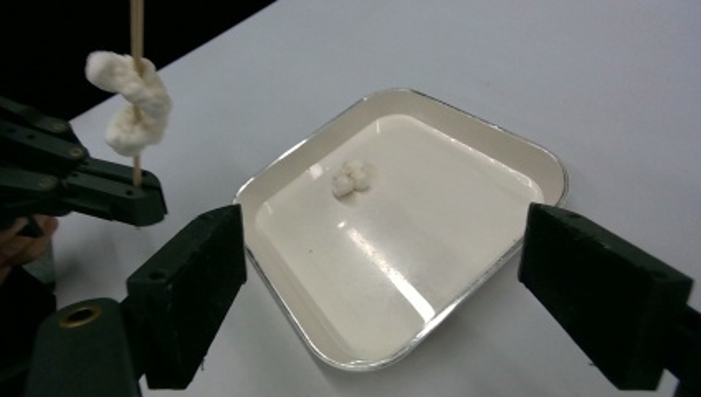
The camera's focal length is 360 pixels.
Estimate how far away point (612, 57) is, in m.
0.238
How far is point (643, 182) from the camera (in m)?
0.175
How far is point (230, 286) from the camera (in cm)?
8.9
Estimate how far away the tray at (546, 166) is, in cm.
19.7
